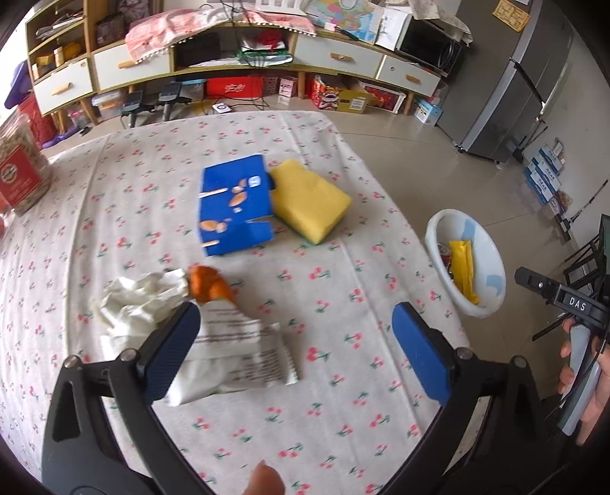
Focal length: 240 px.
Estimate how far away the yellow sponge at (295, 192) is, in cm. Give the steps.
Real size ≈ 8.6 cm
Edge pixels: (269, 172), (336, 224)
Size in the image = sqrt((336 - 269)^2 + (224 - 172)^2) = 85 px
Depth = focal length * real size / size in the image = 240 * 8.6 / 85 = 24.3 cm
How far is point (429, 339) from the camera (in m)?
0.074
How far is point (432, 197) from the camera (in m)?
0.858
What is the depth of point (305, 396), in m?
0.156
